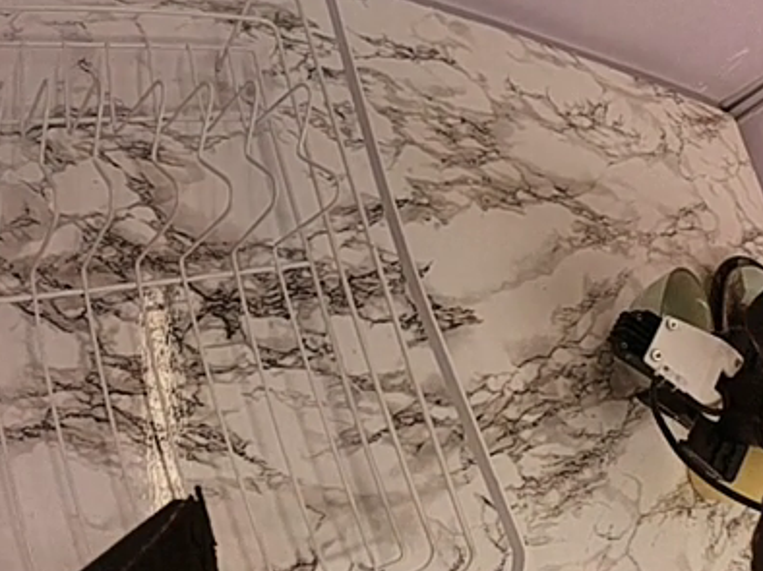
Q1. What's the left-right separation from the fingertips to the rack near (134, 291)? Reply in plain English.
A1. To line the gripper up with the rack, it needs to move 20.4 cm to the left.

